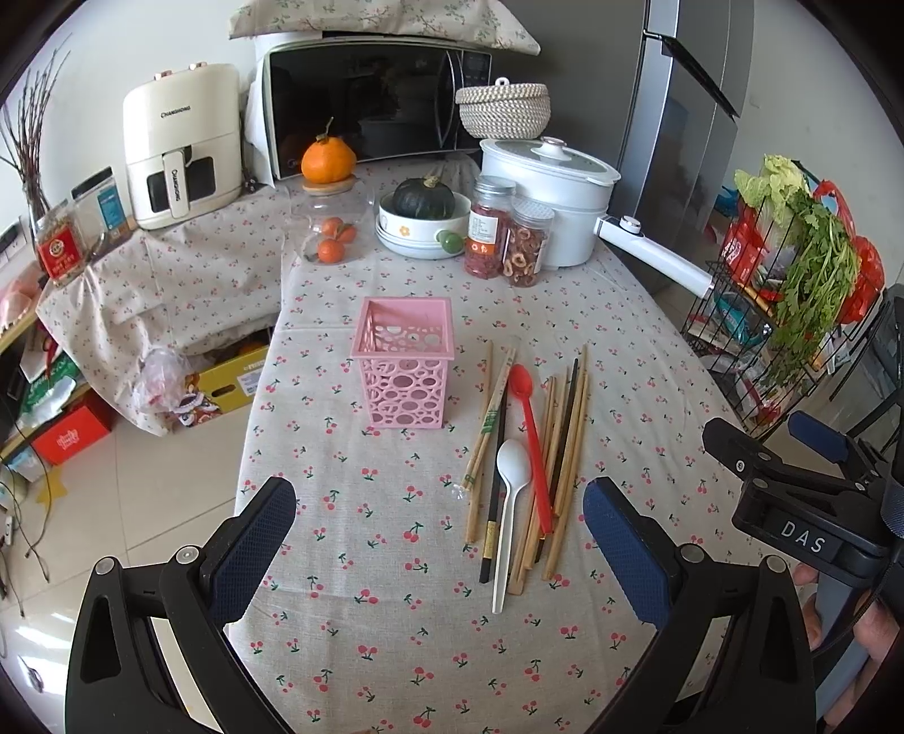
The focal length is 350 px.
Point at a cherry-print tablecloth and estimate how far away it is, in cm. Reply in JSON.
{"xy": [396, 565], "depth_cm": 23.9}
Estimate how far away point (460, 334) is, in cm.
41.8
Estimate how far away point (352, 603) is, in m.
0.214
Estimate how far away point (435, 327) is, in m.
0.318
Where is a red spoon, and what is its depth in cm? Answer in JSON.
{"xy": [531, 435], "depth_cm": 31.3}
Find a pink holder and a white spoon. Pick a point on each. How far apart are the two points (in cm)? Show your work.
Pink holder: pixel (404, 365), depth ≈ 26.5 cm
White spoon: pixel (512, 492), depth ≈ 28.2 cm
Offset in the image plane ≈ 13.9 cm
Depth offset = 28.2 - 26.5 = 1.7 cm
Straight-line distance = √(offset in the image plane² + depth offset²) = √(13.9² + 1.7²) = 14.0 cm
